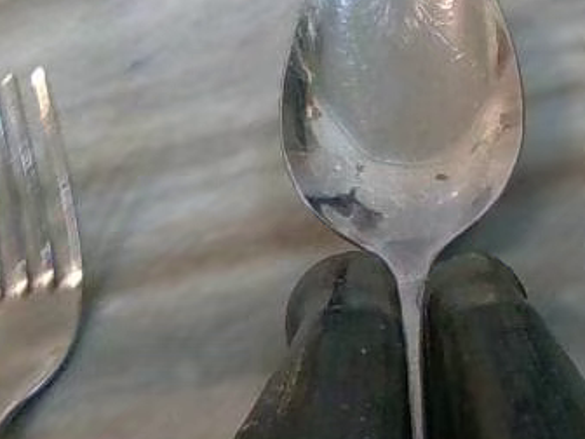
Give me the difference in range between point [540, 13] and point [477, 14], the first being farther. I need it in m. Reply in plain English.
Answer: 0.021 meters more distance.
Give me the difference in range between point [263, 209] and point [363, 249], the first being farther. I need it in m. Reply in plain English.
Answer: 0.020 meters more distance.
Does point [359, 154] fall at a range of less than 0.16 meters from the camera? (Y/N)
Answer: Y
